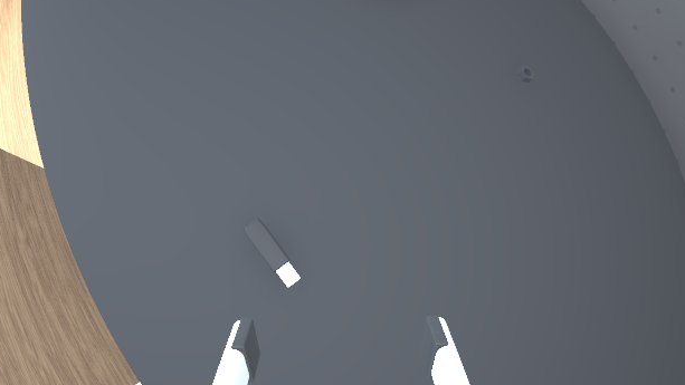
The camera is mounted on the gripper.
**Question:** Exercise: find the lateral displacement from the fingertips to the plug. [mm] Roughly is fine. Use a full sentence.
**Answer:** I need to move sideways to line up with the plug, and the move is 48 mm left.

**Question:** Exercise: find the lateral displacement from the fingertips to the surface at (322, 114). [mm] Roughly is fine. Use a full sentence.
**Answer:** I need to move sideways to line up with the surface at (322, 114), and the move is 13 mm left.

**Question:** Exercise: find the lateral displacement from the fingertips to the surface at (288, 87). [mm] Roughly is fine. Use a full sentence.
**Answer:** I need to move sideways to line up with the surface at (288, 87), and the move is 42 mm left.

